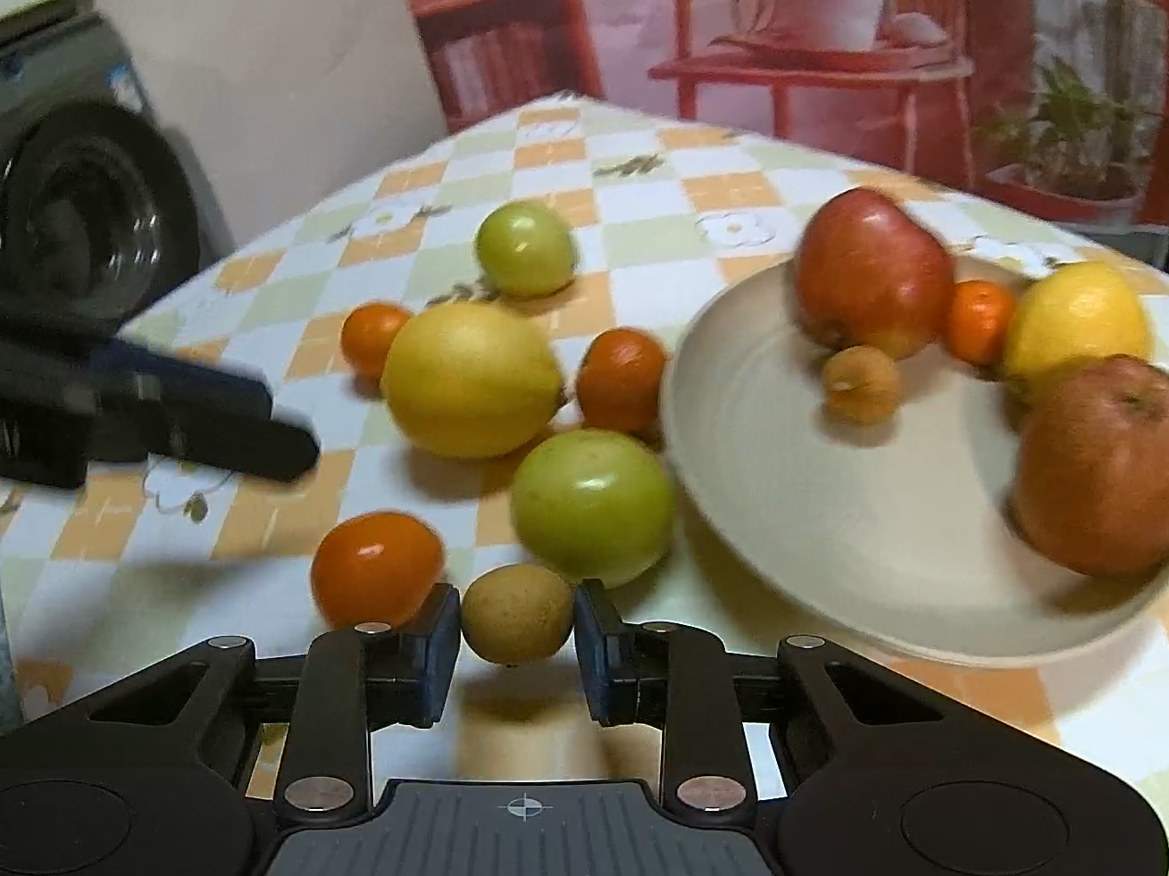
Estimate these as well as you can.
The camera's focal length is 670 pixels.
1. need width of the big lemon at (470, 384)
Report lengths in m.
roughly 0.059 m
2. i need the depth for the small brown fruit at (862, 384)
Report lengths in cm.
It's roughly 19.4 cm from the lens.
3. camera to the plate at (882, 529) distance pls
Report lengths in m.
It's about 0.180 m away.
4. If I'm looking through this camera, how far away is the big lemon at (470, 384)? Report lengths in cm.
21.4 cm or so.
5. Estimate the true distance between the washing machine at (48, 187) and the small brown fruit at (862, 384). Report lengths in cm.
It comes to 121.5 cm.
